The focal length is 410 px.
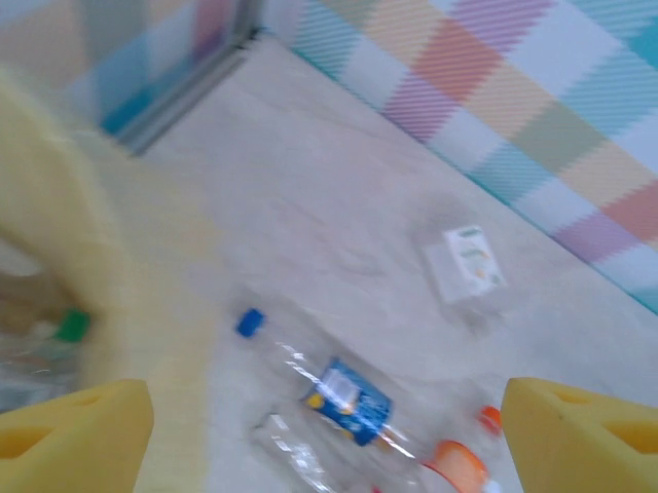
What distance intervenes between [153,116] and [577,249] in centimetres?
68.4

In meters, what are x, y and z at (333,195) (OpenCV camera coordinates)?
(0.014, -0.070, 0.541)

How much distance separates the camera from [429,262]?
0.552 metres

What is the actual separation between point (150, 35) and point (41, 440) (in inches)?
19.97

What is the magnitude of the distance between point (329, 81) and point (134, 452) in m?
0.616

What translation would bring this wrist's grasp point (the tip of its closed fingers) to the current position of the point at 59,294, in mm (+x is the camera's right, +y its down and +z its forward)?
(-191, -2, 195)

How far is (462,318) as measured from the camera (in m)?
0.535

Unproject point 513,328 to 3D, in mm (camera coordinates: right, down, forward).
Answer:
(265, 112, 559)

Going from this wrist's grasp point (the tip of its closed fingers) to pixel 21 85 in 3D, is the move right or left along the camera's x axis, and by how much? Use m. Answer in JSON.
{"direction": "left", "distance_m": 0.112}

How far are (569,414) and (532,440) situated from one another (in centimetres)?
1.5

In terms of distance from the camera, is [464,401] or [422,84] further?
[422,84]

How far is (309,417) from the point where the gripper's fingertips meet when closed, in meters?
0.360

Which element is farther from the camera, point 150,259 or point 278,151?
point 278,151

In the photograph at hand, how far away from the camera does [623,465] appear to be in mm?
58

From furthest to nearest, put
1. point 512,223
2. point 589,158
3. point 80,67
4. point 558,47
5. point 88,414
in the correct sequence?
point 512,223 > point 589,158 > point 558,47 > point 80,67 > point 88,414

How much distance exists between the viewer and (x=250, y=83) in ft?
1.856

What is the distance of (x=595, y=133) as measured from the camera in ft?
1.700

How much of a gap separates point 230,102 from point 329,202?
19.1cm

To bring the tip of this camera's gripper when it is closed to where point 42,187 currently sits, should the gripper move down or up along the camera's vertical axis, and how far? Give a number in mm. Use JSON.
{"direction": "up", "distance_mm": 63}

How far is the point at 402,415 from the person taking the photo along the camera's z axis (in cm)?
45.8

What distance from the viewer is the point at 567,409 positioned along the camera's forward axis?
0.072m

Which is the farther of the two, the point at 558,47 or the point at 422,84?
the point at 422,84

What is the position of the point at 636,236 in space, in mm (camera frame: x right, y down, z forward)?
(472, -17, 601)

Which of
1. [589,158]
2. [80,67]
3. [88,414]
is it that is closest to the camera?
[88,414]

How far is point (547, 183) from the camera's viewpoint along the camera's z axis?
1.987ft

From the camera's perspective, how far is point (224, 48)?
24.22 inches

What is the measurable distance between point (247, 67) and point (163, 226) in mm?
276
